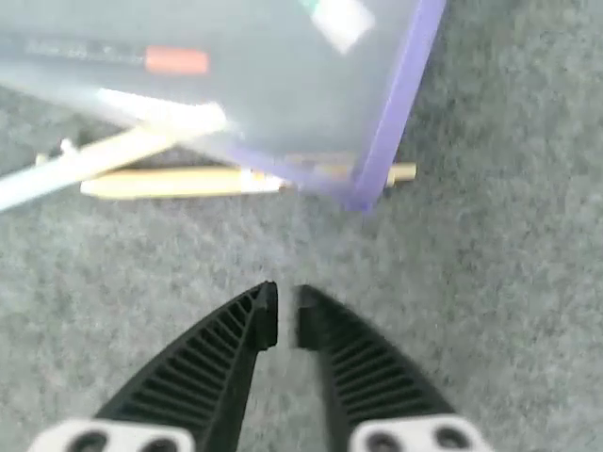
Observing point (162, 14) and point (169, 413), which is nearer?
point (169, 413)

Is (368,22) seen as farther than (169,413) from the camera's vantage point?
Yes

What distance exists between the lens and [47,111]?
0.191m

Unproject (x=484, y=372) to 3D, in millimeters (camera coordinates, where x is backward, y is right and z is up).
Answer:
(-212, 86, -73)

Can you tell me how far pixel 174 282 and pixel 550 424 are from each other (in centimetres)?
20.1

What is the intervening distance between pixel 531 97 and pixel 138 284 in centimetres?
20.7

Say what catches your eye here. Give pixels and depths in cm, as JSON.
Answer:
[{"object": "yellow pencil", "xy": [178, 182], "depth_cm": 19.6}]

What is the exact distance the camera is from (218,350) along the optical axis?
0.101 m

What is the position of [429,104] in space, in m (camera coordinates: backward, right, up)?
(-0.202, 0.056, 0.058)

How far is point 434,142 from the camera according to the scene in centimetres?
20.4

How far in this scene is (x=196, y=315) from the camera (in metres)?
0.202

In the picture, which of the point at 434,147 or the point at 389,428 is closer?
the point at 389,428

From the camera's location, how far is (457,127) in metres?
0.204

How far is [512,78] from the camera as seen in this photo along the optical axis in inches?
8.03

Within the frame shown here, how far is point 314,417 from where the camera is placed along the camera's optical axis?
20.9 centimetres

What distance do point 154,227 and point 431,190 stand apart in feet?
0.434

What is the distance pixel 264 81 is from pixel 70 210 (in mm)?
107

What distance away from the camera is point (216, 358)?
98 millimetres
